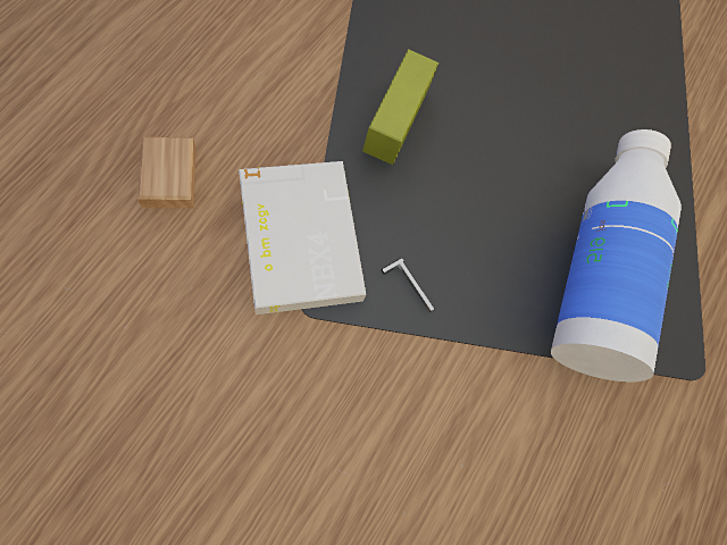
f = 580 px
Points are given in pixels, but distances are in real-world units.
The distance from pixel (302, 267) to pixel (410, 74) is 139 mm.
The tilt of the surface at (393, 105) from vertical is 90°.
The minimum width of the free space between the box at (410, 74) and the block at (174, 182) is 102 mm.
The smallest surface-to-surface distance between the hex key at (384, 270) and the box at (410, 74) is 63 mm.
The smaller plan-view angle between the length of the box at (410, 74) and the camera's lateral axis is 67°.
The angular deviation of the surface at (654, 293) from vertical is 67°.
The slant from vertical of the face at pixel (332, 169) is 90°.
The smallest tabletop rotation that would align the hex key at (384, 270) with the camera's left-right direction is 57°.
